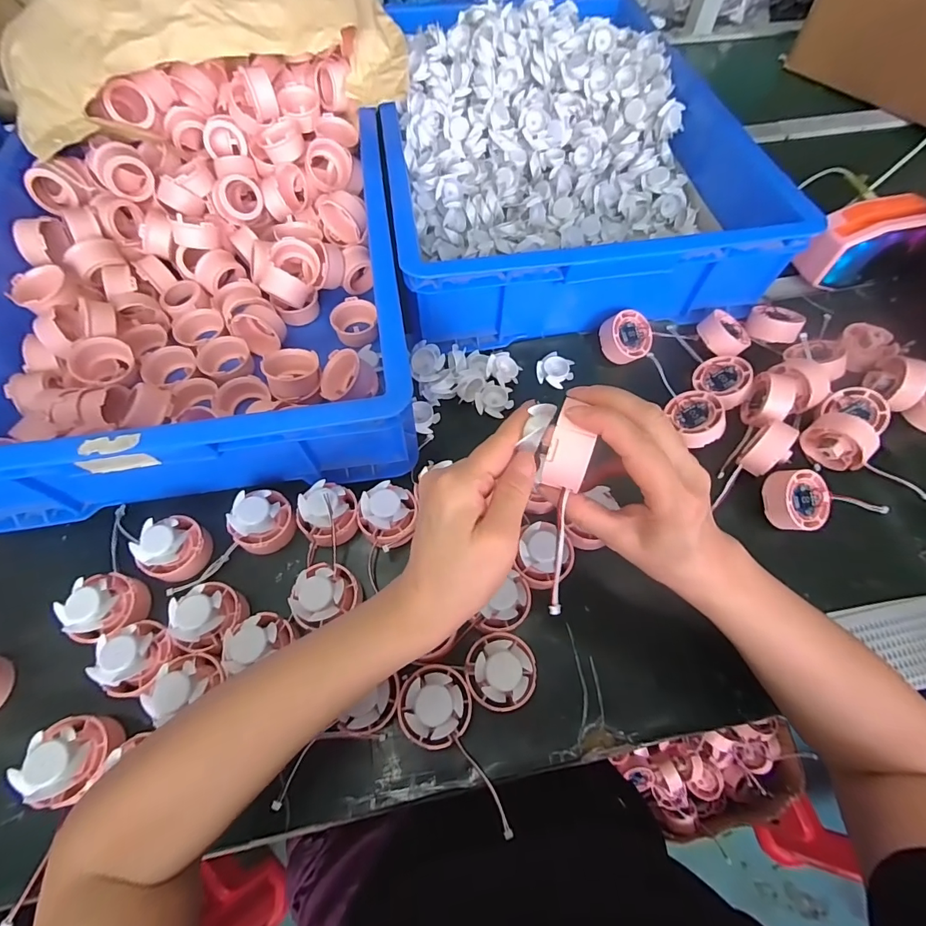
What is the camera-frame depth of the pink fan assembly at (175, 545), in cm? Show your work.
Edges: (129, 549), (212, 549)
Real size parallel to the image plane: about 7.4 cm
Apparent size = 212 - 129 = 83 px
Focal length: about 440 px
Distance = focal length * real size / apparent size = 440 * 7.4 / 83 = 39.2 cm
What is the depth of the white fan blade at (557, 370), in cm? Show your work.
Edges: (535, 373), (573, 373)
Real size parallel to the image plane: about 4.2 cm
Apparent size = 573 - 535 = 38 px
Distance = focal length * real size / apparent size = 440 * 4.2 / 38 = 48.6 cm
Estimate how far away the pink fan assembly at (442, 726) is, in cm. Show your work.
Edges: (450, 666), (505, 838)
Real size parallel to the image plane: about 13.0 cm
Apparent size = sqrt((505 - 450)^2 + (838 - 666)^2) = 181 px
Distance = focal length * real size / apparent size = 440 * 13.0 / 181 = 31.6 cm
